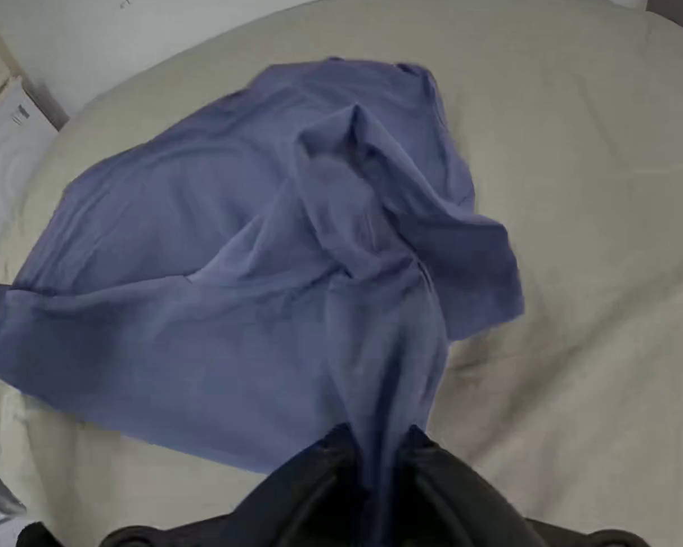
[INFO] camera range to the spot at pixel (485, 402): 15 centimetres.
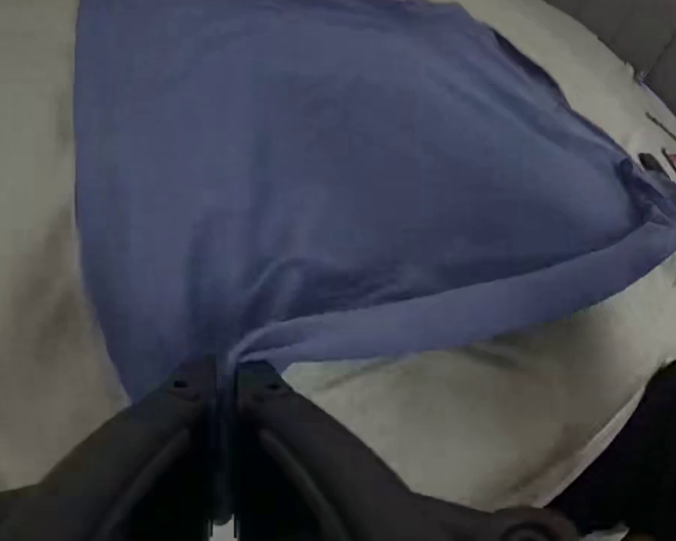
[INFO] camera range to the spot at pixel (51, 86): 24 centimetres.
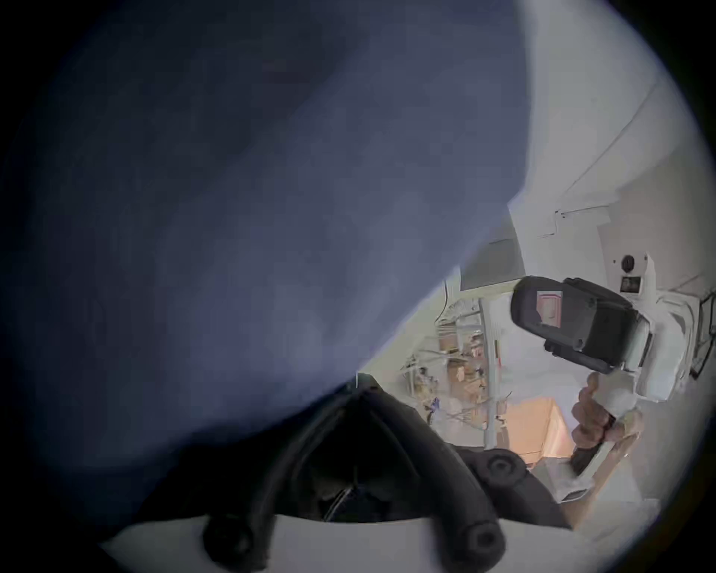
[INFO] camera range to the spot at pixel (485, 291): 74 centimetres.
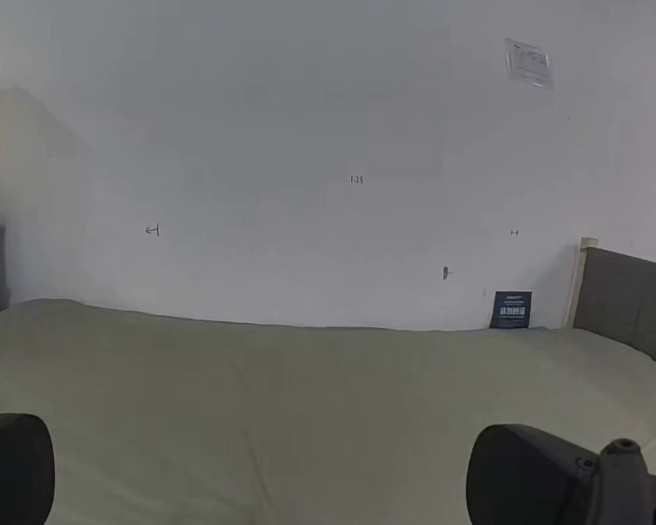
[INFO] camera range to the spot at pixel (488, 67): 114 centimetres.
